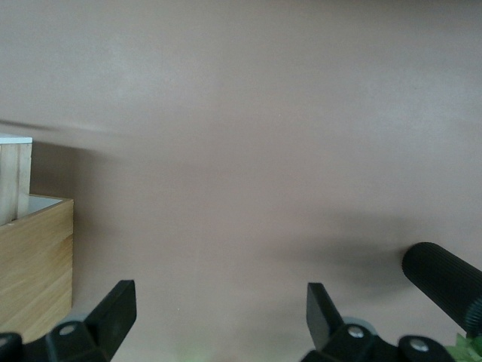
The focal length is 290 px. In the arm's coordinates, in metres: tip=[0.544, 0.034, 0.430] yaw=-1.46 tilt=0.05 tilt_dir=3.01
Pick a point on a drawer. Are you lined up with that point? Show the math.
Drawer: at (16, 181)
Spot straight below the gripper: (237, 178)
Gap right in the picture ~ -0.341 m
Gap up in the picture ~ 0.021 m
Picture right, in the arm's axes = (cos(yaw), sin(yaw)) = (cos(-1.46), sin(-1.46)) = (0.111, -0.994)
Picture up, in the arm's axes = (-sin(yaw), cos(yaw)) = (0.994, 0.111)
Move = gap right * picture right + gap up * picture up = -0.341 * (0.111, -0.994) + 0.021 * (0.994, 0.111) = (-0.017, 0.341) m
New position = tip + move = (0.544, 0.034) + (-0.017, 0.341) = (0.527, 0.375) m
Distance to move = sqrt((-0.017)**2 + 0.341**2) = 0.341 m
Lined up (within 0.02 m)? 0.341 >= 0.02, so no
